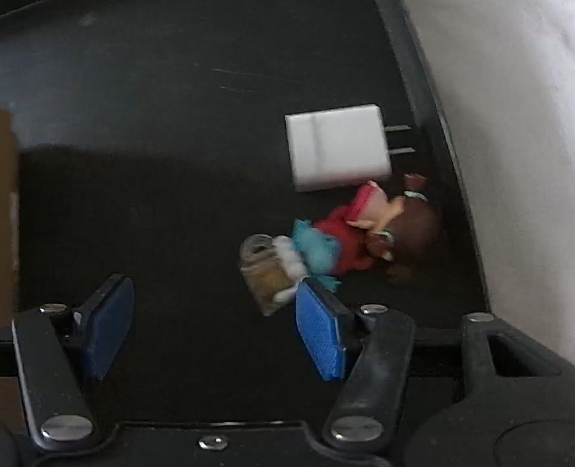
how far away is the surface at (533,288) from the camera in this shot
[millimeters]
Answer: 210
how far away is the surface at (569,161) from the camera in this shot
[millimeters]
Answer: 221
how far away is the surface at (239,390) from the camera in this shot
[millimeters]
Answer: 217
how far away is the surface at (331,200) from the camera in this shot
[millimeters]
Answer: 235
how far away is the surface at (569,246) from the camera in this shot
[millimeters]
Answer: 211
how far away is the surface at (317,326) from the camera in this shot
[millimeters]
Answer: 114
